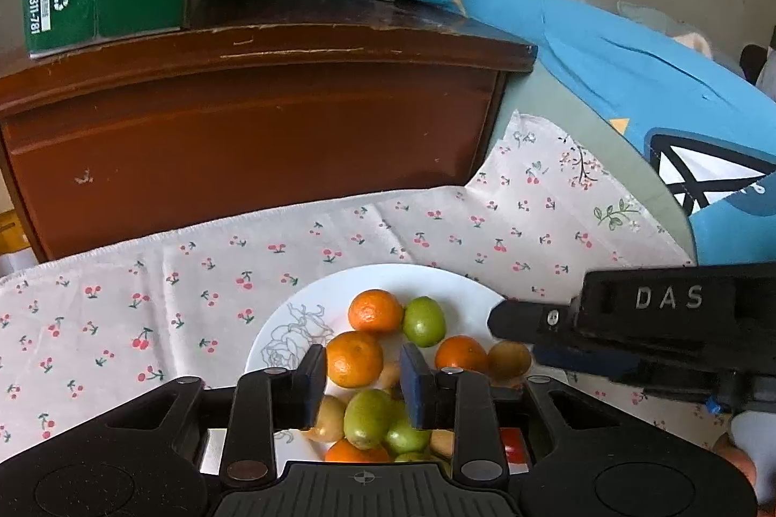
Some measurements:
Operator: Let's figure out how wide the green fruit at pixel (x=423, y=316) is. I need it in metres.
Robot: 0.028 meters.
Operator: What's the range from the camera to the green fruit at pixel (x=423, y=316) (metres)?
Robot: 0.248 meters.
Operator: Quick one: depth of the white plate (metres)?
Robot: 0.260 meters.
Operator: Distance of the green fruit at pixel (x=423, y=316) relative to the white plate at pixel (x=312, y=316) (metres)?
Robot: 0.072 meters.
